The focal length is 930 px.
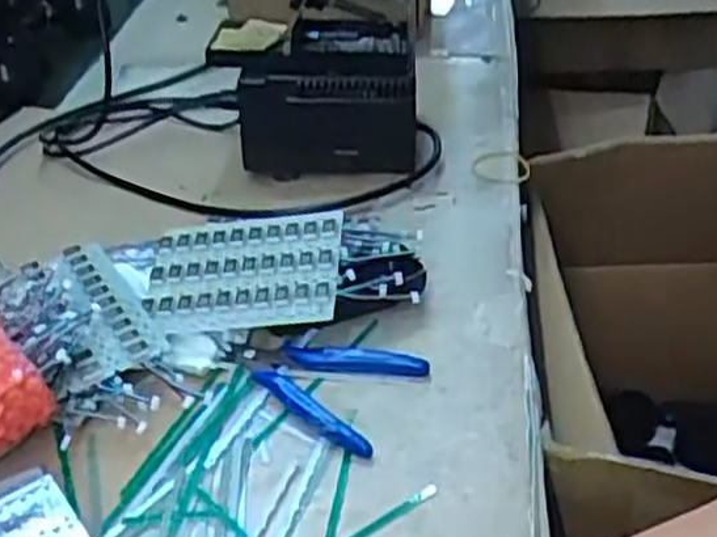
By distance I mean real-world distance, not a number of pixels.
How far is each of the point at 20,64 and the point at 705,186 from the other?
733 mm

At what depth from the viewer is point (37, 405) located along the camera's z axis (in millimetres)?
498

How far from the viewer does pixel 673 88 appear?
5.860 ft

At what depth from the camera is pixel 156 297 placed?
604mm

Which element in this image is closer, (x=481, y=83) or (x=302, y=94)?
(x=302, y=94)

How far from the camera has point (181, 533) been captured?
1.565 feet

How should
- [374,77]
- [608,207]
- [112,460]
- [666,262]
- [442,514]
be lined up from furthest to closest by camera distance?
[666,262] → [608,207] → [374,77] → [112,460] → [442,514]

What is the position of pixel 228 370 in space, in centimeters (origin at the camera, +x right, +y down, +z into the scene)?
(-8.1, 6.3, 57.5)

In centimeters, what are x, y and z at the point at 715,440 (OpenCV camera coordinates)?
(38.2, 18.5, 100.9)

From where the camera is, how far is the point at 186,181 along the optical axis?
781 mm

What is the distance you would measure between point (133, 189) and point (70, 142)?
0.291ft

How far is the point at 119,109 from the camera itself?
2.880 ft

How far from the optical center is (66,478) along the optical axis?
0.51 meters

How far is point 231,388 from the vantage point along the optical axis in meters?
0.56

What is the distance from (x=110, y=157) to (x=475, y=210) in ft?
1.04

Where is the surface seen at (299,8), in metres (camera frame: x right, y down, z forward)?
(-0.048, -0.210, 0.749)

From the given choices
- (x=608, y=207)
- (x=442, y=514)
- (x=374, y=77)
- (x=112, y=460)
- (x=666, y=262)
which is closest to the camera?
(x=442, y=514)

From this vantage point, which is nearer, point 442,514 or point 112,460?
point 442,514

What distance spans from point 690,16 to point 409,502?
1348 millimetres

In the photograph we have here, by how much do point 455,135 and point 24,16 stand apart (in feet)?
2.25

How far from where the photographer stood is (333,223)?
0.62 meters

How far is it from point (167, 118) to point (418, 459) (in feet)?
1.60

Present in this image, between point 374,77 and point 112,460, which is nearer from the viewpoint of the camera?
point 112,460
